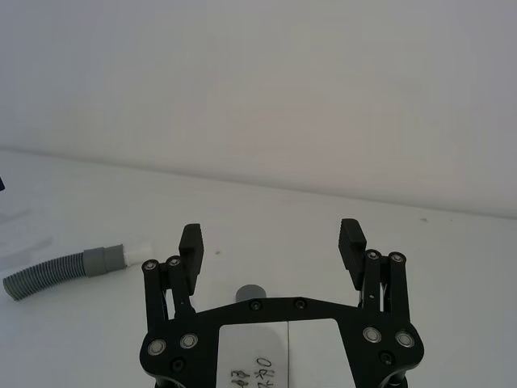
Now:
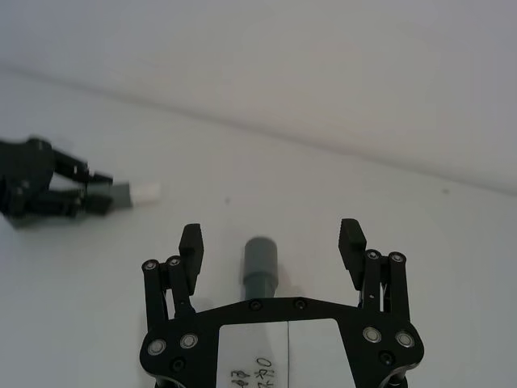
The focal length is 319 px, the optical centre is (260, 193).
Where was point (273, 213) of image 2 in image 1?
[262, 259]
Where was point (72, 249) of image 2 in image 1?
[69, 314]
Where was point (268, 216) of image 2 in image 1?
[258, 262]
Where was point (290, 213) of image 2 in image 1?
[278, 258]
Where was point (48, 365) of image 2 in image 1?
out of view
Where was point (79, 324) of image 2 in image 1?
out of view
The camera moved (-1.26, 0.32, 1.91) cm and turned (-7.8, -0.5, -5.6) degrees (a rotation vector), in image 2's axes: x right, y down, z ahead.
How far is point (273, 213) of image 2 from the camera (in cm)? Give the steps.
Match in image 1: (262, 259)
Lens distortion: small
With the camera's turn undone = (262, 259) rotated by (7.8, 0.5, 5.6) degrees = (260, 215)
Disparity in x = 260 - 273 = -13 px
Pixels from centre = 260 - 260 = 0 px
Depth = (focal length × move right - pixels from centre × move ahead) / disparity = (319 × (-1.26) - 0 × 1.91) / (-13) = (-401.94 - 0) / (-13) = -401.94 / (-13) = 30.9 cm
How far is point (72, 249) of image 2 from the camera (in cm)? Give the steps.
Match in image 1: (69, 314)
Lens distortion: small
With the camera's turn undone = (69, 314) rotated by (7.8, 0.5, 5.6) degrees = (71, 248)
Disparity in x = 71 - 72 = -1 px, too small to triangulate
Estimated depth ≈ 25.9 cm
